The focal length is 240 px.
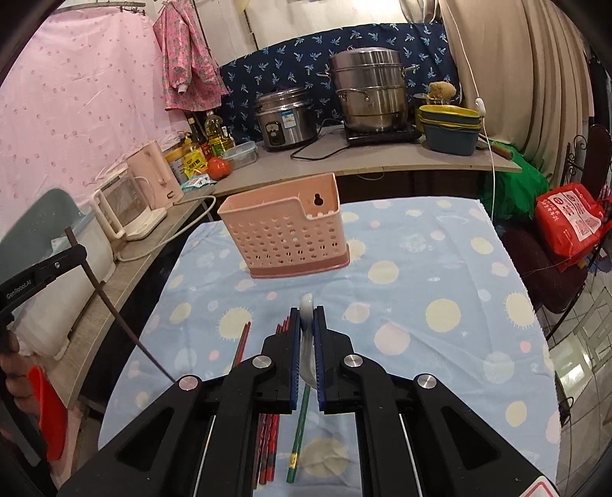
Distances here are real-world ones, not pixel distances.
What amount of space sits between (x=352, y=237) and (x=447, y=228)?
0.640 ft

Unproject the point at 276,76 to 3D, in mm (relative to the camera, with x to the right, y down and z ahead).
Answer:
(-157, -902, 927)

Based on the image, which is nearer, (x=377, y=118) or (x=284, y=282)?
(x=284, y=282)

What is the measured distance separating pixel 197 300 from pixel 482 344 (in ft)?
1.606

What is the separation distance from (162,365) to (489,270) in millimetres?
579

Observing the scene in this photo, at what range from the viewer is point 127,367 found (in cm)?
33.4

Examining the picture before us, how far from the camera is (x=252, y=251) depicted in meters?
0.398

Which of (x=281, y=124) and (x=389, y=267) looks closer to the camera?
(x=389, y=267)

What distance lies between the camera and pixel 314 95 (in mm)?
992

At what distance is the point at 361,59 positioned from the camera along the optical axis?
0.560 m

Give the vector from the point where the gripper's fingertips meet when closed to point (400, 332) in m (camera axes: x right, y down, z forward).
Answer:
(0.121, 0.063, 0.156)

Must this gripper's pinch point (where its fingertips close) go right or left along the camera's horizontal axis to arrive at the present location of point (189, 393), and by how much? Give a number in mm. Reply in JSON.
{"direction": "left", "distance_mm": 35}

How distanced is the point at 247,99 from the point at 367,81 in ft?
2.362

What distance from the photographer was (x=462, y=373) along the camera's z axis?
0.703 ft

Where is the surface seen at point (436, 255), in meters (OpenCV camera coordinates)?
(0.221, -0.003, 0.367)

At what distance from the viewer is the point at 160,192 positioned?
0.673 metres

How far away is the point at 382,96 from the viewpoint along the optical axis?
2.113 feet

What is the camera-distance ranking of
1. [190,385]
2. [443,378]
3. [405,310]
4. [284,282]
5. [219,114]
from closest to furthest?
[190,385] → [443,378] → [405,310] → [284,282] → [219,114]

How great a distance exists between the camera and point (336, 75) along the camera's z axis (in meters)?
0.660

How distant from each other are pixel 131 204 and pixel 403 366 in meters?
0.795

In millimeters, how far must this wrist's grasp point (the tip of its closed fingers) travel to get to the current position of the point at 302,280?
273

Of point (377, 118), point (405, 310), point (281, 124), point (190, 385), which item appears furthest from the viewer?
point (281, 124)

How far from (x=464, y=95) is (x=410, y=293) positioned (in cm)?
102.3

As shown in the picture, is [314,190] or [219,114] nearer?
[314,190]

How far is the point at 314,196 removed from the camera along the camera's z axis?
38.3 cm

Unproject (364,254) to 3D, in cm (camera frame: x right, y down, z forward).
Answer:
(10.1, -0.5, 41.4)

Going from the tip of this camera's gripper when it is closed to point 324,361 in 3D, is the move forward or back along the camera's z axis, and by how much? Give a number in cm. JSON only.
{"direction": "back", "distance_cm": 5.5}
